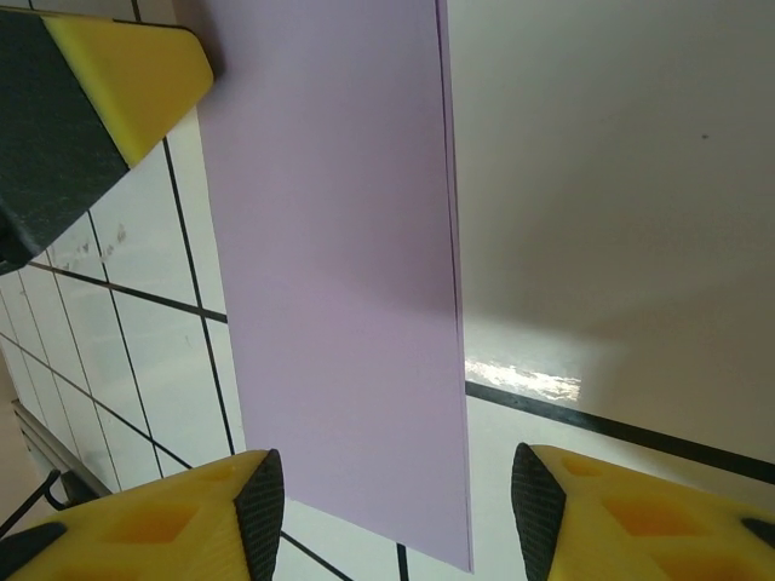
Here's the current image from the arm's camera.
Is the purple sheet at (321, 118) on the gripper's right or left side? left
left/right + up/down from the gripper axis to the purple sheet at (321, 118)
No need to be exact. left 2 centimeters, then up 6 centimeters
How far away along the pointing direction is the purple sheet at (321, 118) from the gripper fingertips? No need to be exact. 6 centimeters
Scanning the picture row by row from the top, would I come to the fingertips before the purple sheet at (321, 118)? no
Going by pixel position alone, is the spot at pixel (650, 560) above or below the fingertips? below
